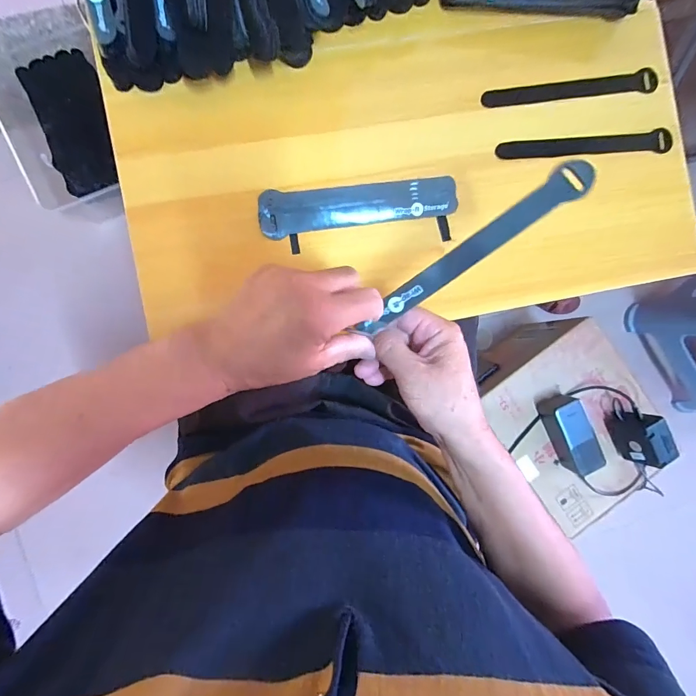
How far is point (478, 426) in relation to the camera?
0.288m

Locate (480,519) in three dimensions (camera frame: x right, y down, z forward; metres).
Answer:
(0.114, 0.148, 0.324)

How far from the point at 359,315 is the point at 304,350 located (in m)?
0.045

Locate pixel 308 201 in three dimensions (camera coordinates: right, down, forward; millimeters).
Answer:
(-41, -149, 384)

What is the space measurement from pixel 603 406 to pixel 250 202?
0.693 meters

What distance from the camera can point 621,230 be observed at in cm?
41.3

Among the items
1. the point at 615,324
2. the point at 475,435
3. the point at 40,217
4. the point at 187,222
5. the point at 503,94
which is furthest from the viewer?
the point at 615,324

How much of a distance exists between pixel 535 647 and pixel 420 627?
70mm

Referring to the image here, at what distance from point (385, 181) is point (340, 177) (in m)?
0.047

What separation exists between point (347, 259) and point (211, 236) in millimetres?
137

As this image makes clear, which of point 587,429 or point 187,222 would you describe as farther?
point 587,429

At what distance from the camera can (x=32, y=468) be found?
0.228 m

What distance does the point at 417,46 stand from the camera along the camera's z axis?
397 mm

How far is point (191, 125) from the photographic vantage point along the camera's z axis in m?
0.385

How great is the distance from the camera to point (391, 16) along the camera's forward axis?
1.284 ft

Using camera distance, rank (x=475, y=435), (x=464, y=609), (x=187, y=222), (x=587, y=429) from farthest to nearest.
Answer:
1. (x=587, y=429)
2. (x=187, y=222)
3. (x=475, y=435)
4. (x=464, y=609)

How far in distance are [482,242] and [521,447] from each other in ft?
1.676

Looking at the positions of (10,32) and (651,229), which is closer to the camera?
(651,229)

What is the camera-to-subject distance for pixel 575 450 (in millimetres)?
643

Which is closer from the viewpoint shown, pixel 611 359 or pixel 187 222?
pixel 187 222

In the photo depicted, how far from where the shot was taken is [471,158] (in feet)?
1.293

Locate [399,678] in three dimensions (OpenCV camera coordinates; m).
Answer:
(0.025, 0.159, 0.181)

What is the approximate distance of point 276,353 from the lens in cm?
24.9
